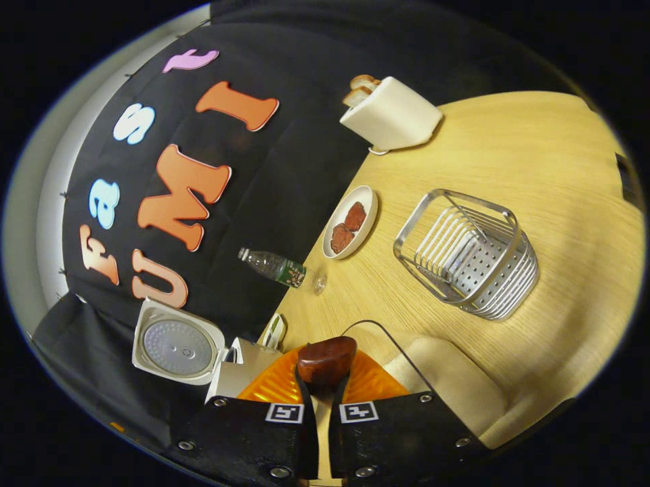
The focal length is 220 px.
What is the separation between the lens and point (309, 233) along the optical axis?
79.5 cm

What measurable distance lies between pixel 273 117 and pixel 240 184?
29.6 cm

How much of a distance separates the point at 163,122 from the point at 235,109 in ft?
0.984

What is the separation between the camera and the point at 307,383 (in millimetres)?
85

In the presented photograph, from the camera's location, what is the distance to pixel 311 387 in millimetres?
85

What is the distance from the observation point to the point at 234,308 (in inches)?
34.13

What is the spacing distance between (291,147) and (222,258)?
530 mm

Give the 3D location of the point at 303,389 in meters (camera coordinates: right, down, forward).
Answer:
(-0.009, 0.073, 0.076)

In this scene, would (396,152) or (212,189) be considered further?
(212,189)

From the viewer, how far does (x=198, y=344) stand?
413 mm

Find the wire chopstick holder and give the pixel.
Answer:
(469,253)

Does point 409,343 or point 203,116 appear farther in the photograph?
point 203,116

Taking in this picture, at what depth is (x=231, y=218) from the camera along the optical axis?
71.8 centimetres

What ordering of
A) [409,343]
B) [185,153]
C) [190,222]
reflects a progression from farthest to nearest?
[190,222] → [185,153] → [409,343]

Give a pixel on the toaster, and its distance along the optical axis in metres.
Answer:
(391, 113), 0.316 metres

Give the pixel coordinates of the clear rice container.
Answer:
[426,365]

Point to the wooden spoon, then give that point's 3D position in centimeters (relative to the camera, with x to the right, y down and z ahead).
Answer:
[328,360], at (0.2, 6.1, 8.6)

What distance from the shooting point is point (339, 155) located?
0.706 meters

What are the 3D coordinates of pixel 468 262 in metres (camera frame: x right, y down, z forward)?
(0.159, 0.022, 0.202)

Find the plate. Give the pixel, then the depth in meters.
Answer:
(349, 222), 0.534 meters

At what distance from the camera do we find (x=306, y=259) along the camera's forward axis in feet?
2.570

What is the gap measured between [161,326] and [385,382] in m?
0.525
